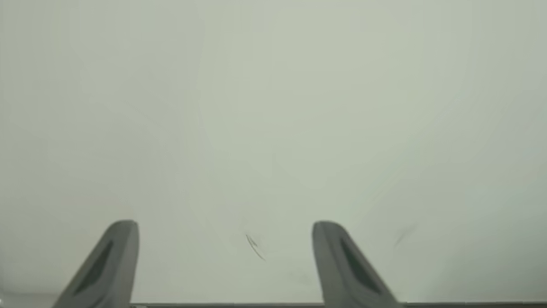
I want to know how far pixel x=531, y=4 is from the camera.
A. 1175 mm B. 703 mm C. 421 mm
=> B
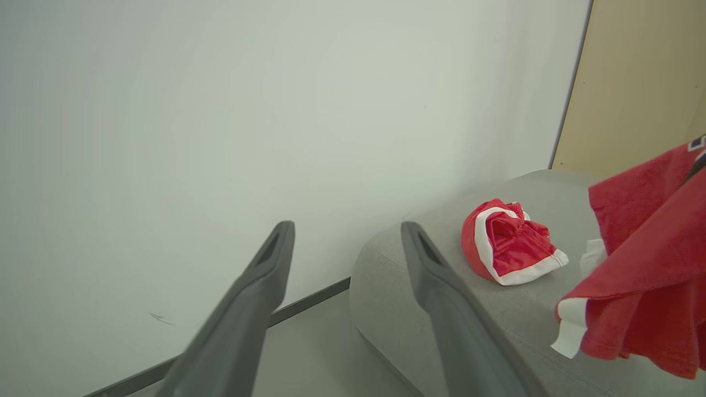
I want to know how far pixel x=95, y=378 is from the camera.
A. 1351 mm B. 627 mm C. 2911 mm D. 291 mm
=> B
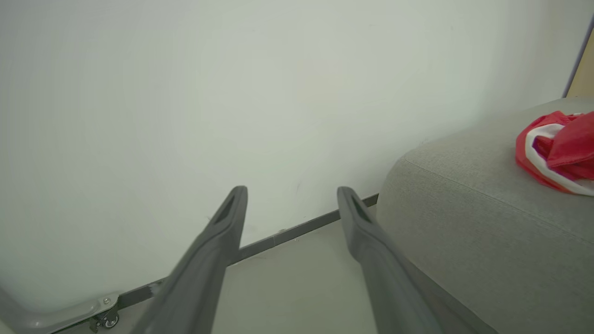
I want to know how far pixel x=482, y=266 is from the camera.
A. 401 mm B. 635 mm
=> A
